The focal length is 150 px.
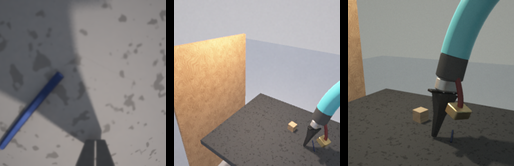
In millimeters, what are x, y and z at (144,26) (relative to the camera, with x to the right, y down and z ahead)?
(37, -34, 80)

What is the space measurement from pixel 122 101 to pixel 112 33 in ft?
0.140

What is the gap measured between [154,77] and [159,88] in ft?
0.035

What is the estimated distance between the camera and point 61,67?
7.9 centimetres

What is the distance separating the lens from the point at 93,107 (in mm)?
90

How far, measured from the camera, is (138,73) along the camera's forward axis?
88 millimetres

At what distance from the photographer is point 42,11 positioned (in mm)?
69

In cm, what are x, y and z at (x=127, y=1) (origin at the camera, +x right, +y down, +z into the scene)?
(2.5, -4.7, 7.4)

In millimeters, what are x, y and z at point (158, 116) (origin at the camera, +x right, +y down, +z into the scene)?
(58, 26, 102)

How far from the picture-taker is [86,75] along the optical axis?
0.272 ft

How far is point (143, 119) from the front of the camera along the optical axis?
3.93 inches

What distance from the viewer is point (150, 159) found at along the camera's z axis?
117 mm

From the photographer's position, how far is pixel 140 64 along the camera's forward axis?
87mm

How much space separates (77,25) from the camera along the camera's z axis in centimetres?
7.4
